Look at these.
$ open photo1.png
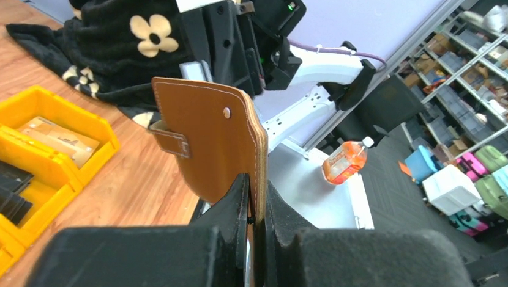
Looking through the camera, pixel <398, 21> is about 70.0 cm away.
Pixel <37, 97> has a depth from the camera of 50.3 cm.
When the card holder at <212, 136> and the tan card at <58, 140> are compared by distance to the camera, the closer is the card holder.
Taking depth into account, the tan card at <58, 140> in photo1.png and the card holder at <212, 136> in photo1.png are 48.3 cm apart.
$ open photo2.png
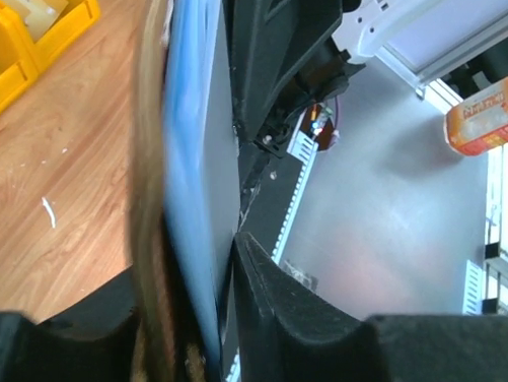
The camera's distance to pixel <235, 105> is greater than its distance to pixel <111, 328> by 6.2 cm.
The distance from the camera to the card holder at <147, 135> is 7.4 cm.
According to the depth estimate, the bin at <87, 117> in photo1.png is 51.7 cm from the camera.
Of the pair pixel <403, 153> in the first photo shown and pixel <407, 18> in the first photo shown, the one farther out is pixel <403, 153> in the first photo shown.
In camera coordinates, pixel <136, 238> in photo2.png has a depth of 7.6 cm.
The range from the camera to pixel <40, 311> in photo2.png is 39.2 cm.
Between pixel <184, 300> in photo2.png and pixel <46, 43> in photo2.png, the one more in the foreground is pixel <184, 300> in photo2.png.
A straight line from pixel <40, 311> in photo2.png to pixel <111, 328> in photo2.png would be 38.5 cm long.
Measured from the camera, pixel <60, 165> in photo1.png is 42.7 cm away.
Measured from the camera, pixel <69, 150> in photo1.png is 50.6 cm away.
